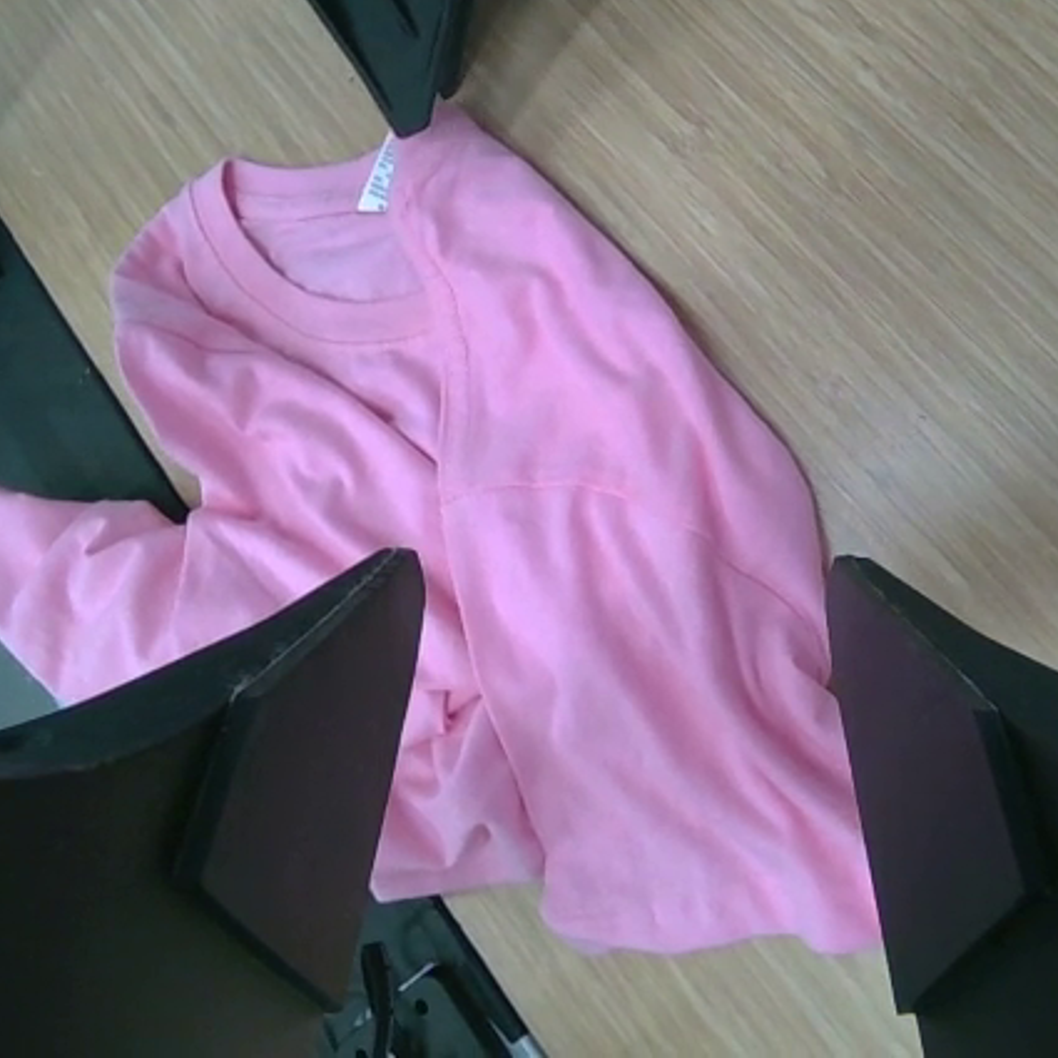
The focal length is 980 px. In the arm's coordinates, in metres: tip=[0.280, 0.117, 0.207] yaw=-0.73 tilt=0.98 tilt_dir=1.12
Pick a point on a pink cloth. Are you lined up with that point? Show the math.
Pink cloth: at (441, 374)
Going straight down, the gripper lands at: (850, 542)
Gap right in the image ≈ -0.161 m
Gap up in the image ≈ 0.064 m
Image right, in the arm's axes = (cos(yaw), sin(yaw)) = (cos(-0.73), sin(-0.73)) = (0.745, -0.667)
Image up, in the arm's axes = (-sin(yaw), cos(yaw)) = (0.667, 0.745)
Move = gap right · image right + gap up · image up = -0.161 · (0.745, -0.667) + 0.064 · (0.667, 0.745) = (-0.077, 0.155) m
New position = tip + move = (0.280, 0.117) + (-0.077, 0.155) = (0.203, 0.272) m
Length of the move = √((-0.077)² + 0.155²) = 0.173 m
Lined up (within 0.02 m)? 0.173 ≥ 0.02, so no
